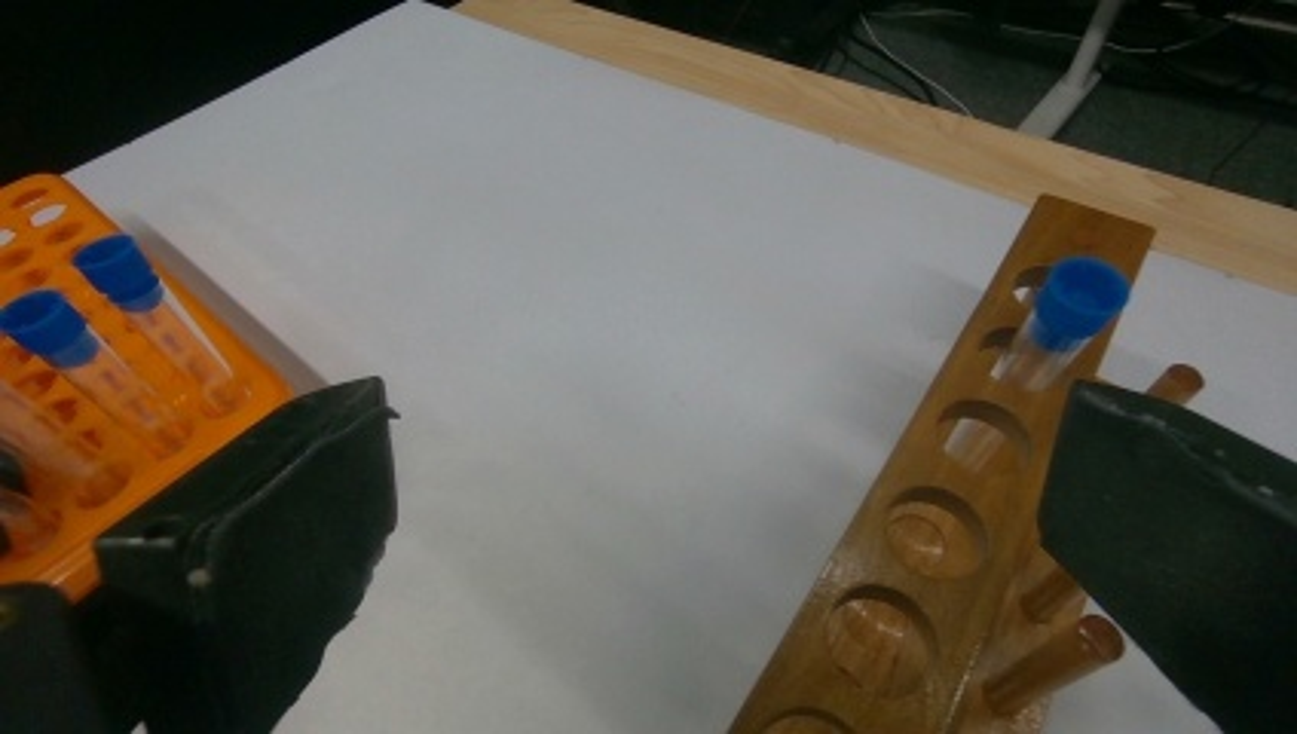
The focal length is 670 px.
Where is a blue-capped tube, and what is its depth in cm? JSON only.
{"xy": [111, 261], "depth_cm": 18.9}
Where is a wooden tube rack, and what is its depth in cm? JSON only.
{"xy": [913, 625], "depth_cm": 14.3}
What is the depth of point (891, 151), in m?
0.415
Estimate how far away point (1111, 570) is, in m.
0.075
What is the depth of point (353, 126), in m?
0.444
